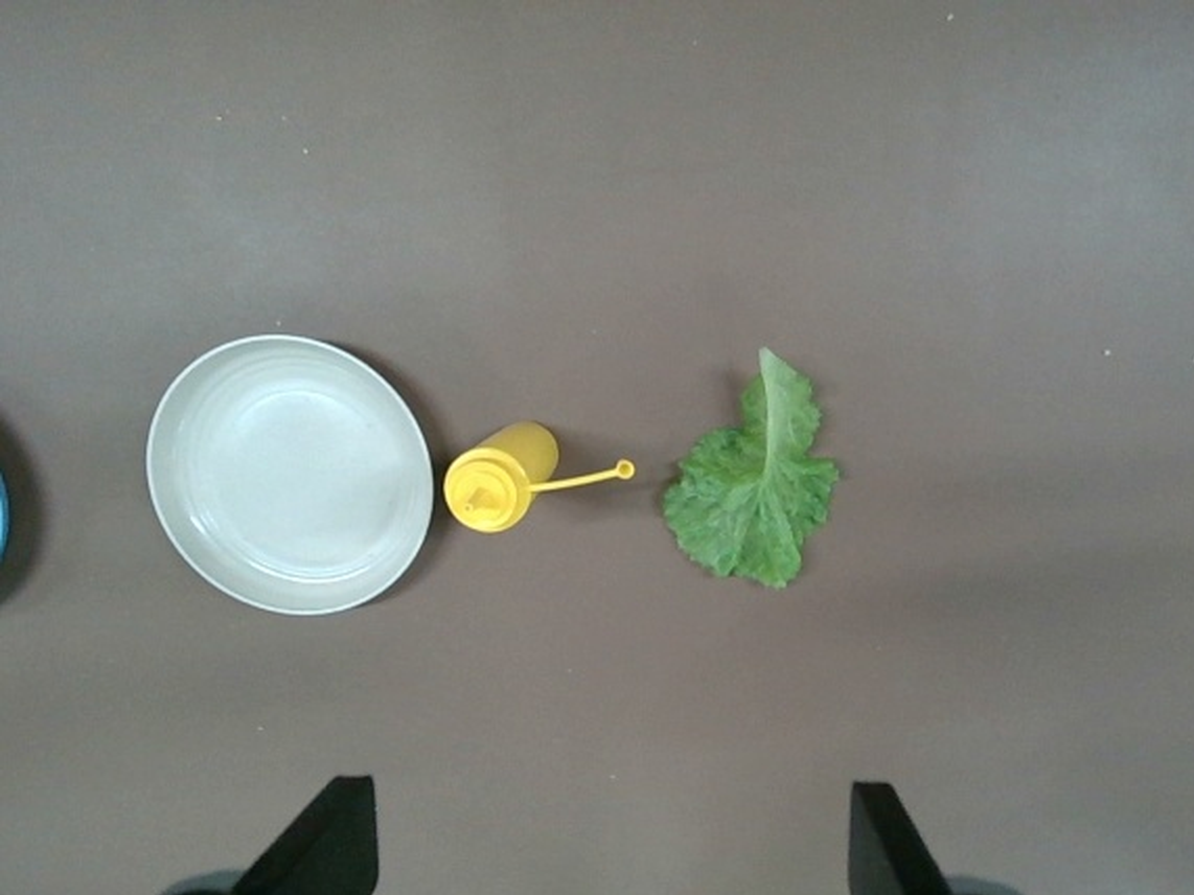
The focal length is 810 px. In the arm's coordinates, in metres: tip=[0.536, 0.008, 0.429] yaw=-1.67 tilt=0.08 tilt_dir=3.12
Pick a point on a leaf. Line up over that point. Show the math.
Leaf: at (749, 492)
Spot straight below the gripper: (649, 469)
Offset right in the image ~ 0.071 m
Offset up in the image ~ -0.013 m
Image right, in the arm's axes = (cos(yaw), sin(yaw)) = (cos(-1.67), sin(-1.67)) = (-0.099, -0.995)
Image up, in the arm's axes = (-sin(yaw), cos(yaw)) = (0.995, -0.099)
Move = offset right * image right + offset up * image up = 0.071 * (-0.099, -0.995) + (-0.013) * (0.995, -0.099) = (-0.020, -0.069) m
Goal = tip + move = (0.536, 0.008) + (-0.020, -0.069) = (0.516, -0.061) m
Length of the move = sqrt((-0.020)**2 + (-0.069)**2) = 0.072 m
Lined up before the move (within 0.02 m)? 0.072 >= 0.02, so no
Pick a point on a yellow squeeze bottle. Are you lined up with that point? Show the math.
Yellow squeeze bottle: at (494, 479)
Spot straight below the gripper: (649, 469)
Offset right in the image ~ -0.080 m
Offset up in the image ~ 0.019 m
Image right, in the arm's axes = (cos(yaw), sin(yaw)) = (cos(-1.67), sin(-1.67)) = (-0.099, -0.995)
Image up, in the arm's axes = (-sin(yaw), cos(yaw)) = (0.995, -0.099)
Move = offset right * image right + offset up * image up = -0.080 * (-0.099, -0.995) + 0.019 * (0.995, -0.099) = (0.027, 0.078) m
Goal = tip + move = (0.536, 0.008) + (0.027, 0.078) = (0.563, 0.086) m
Length of the move = sqrt(0.027**2 + 0.078**2) = 0.083 m
Lined up (within 0.02 m)? 0.083 >= 0.02, so no
